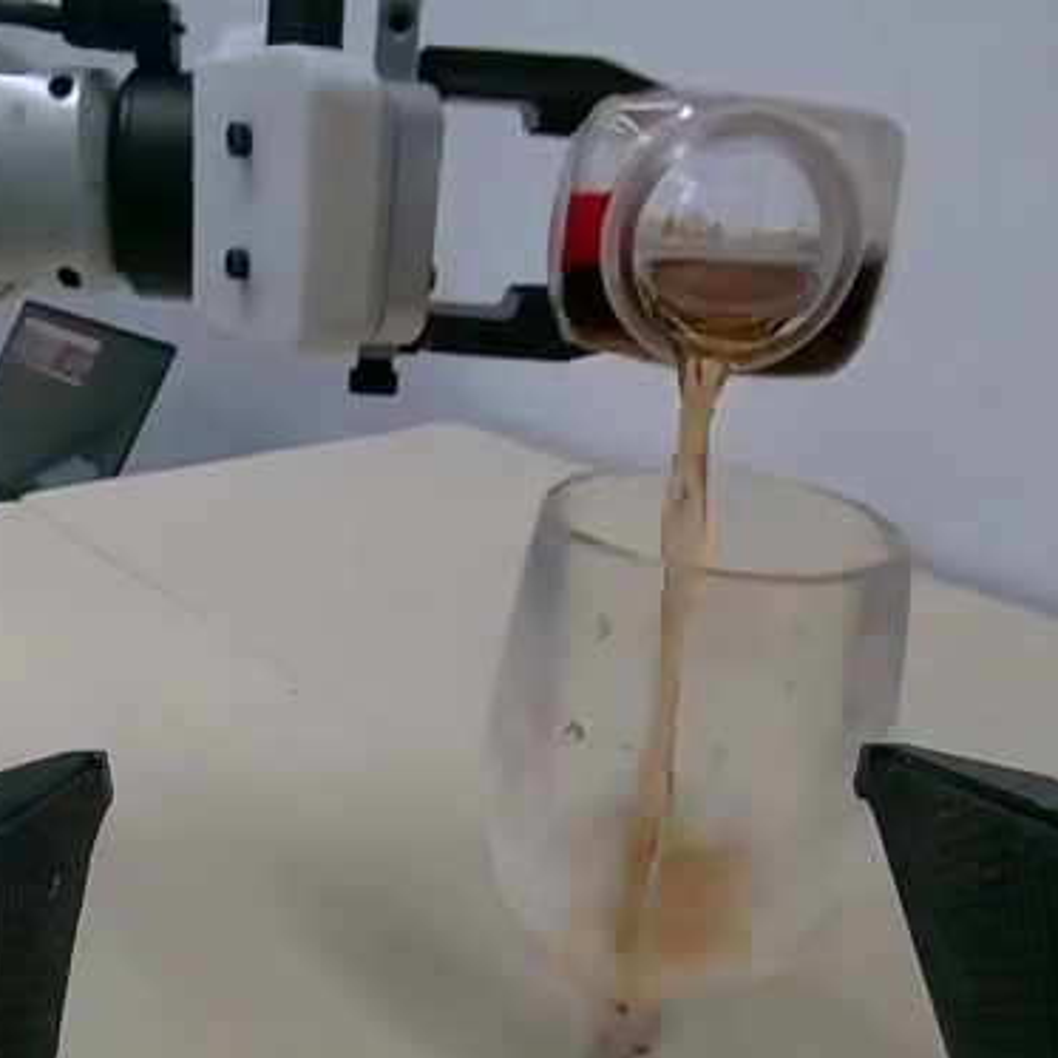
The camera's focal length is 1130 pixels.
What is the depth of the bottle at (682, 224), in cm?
18.4
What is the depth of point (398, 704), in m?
0.498
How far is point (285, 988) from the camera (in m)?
0.332
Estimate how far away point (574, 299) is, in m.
0.194
